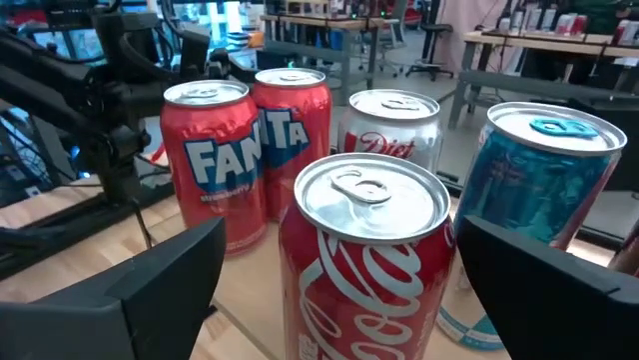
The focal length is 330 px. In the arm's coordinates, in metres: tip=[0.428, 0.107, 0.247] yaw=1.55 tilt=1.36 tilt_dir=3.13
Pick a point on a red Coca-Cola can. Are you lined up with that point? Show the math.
Red Coca-Cola can: at (364, 262)
Going straight down, the gripper lands at: (351, 234)
Gap right in the image ≈ 0.003 m
Gap up in the image ≈ -0.014 m
Image right, in the arm's axes = (cos(yaw), sin(yaw)) = (cos(1.55), sin(1.55)) = (0.021, 1.000)
Image up, in the arm's axes = (-sin(yaw), cos(yaw)) = (-1.000, 0.021)
Move = gap right * image right + gap up * image up = 0.003 * (0.021, 1.000) + (-0.014) * (-1.000, 0.021) = (0.014, 0.003) m
New position = tip + move = (0.428, 0.107) + (0.014, 0.003) = (0.442, 0.110) m
Distance to move = sqrt(0.014^2 + 0.003^2) = 0.014 m
Lined up (within 0.02 m)? 0.014 < 0.02, so yes
